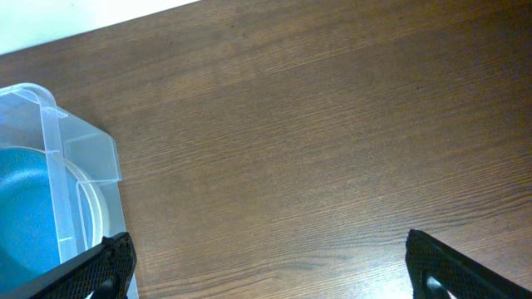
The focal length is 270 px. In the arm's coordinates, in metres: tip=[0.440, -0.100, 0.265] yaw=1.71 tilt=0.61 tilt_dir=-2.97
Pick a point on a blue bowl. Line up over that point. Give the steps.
Blue bowl: at (28, 237)
Spot straight below the gripper: (268, 210)
Gap right in the image ≈ -0.304 m
Gap up in the image ≈ -0.035 m
Image right, in the arm's axes = (cos(yaw), sin(yaw)) = (cos(1.71), sin(1.71)) = (-0.139, 0.990)
Image up, in the arm's axes = (-sin(yaw), cos(yaw)) = (-0.990, -0.139)
Move = gap right × image right + gap up × image up = -0.304 × (-0.139, 0.990) + (-0.035) × (-0.990, -0.139) = (0.077, -0.296) m
New position = tip + move = (0.440, -0.100) + (0.077, -0.296) = (0.517, -0.396) m
Length of the move = √(0.077² + (-0.296)²) = 0.306 m
Already lined up (within 0.02 m)? 0.306 ≥ 0.02, so no
